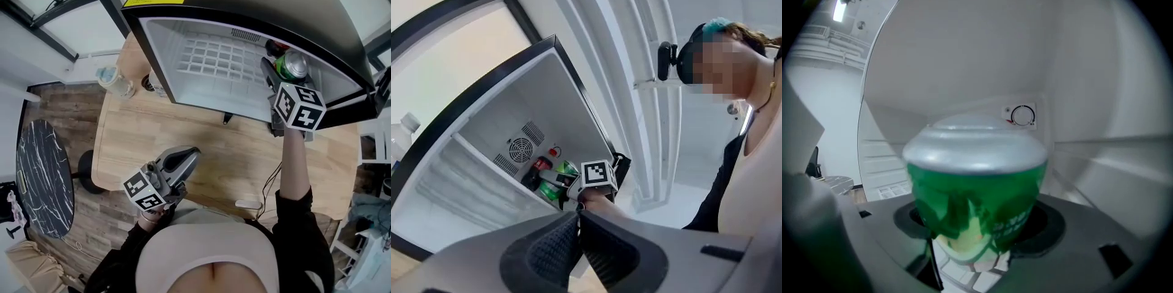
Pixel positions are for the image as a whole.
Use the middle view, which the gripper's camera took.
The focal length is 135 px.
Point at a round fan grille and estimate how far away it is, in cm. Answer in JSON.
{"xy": [521, 150], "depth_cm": 41.4}
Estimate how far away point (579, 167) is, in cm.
49.3
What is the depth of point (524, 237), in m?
0.06
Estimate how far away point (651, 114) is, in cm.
112.4
